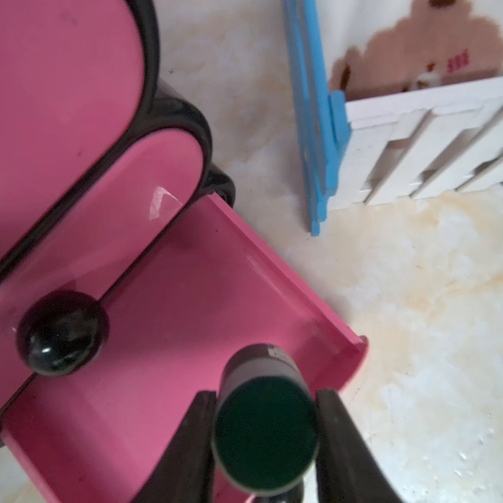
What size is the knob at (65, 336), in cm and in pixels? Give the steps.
Real size ≈ 2.8 cm
Opposite edges: (38, 301), (85, 363)
Apparent size = sqrt((85 - 38)^2 + (363 - 301)^2) = 78 px
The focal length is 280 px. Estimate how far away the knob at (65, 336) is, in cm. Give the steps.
Distance = focal length * real size / apparent size = 280 * 2.8 / 78 = 10.1 cm
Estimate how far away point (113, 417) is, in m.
0.183
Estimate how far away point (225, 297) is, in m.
0.192
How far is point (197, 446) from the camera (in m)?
0.071
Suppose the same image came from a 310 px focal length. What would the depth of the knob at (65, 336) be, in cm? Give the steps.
Distance = focal length * real size / apparent size = 310 * 2.8 / 78 = 11.1 cm
